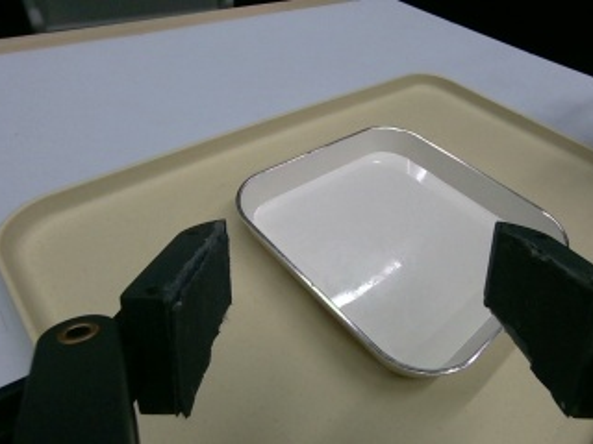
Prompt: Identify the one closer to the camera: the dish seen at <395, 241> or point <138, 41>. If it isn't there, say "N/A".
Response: The dish seen at <395, 241>.

